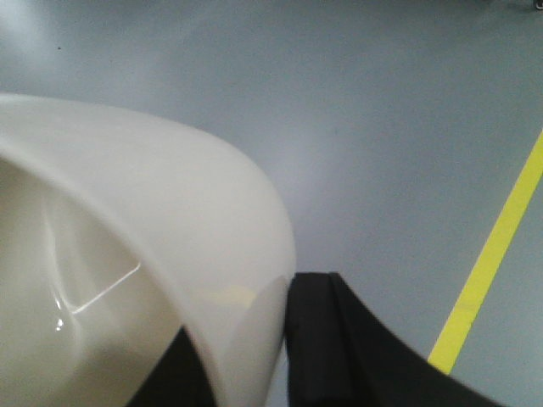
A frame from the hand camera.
Q: Report the depth value at the surface at (406, 191). Answer in meters. Just the number.
A: 1.27
Q: How much distance separates the camera from the surface at (244, 257) in meters? Just the number.
A: 0.10
Q: depth from camera for the surface at (488, 74)
Answer in meters. Just the number.
A: 1.52
